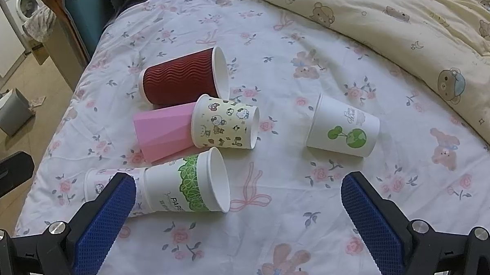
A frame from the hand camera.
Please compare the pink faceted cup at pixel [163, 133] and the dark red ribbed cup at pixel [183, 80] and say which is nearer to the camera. the pink faceted cup
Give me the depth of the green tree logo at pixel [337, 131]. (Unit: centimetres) 26.7 centimetres
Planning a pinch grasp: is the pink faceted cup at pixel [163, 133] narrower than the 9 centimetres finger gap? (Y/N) Y
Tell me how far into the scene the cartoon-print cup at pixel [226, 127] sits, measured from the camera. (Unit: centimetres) 28.8 centimetres
